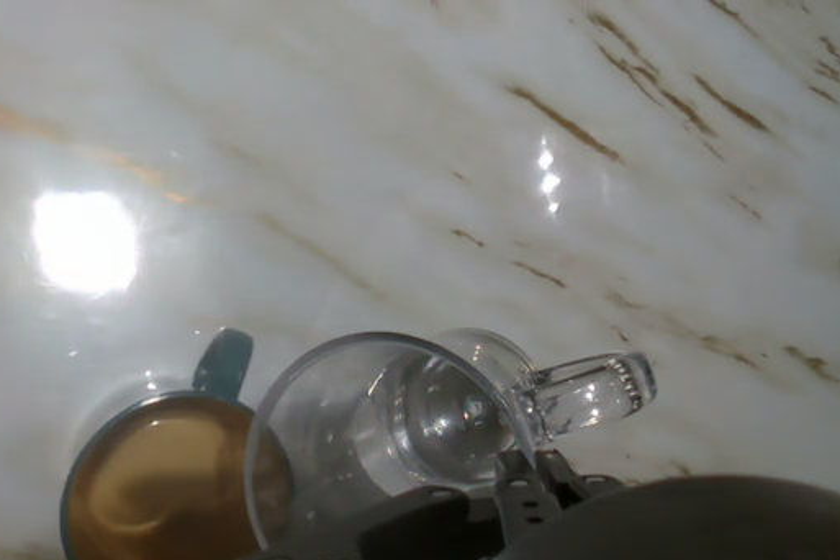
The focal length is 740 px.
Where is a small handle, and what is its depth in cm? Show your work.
Location: (220, 375)
Endpoints: (212, 395), (234, 329)
Apparent size = sqrt((234 - 212)^2 + (395 - 329)^2) = 70 px
Actual size: about 3.0 cm
Depth = focal length * actual size / apparent size = 740 * 3.0 / 70 = 31.7 cm
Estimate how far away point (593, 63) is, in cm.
47.5
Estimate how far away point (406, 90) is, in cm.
42.9
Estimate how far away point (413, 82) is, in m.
0.43
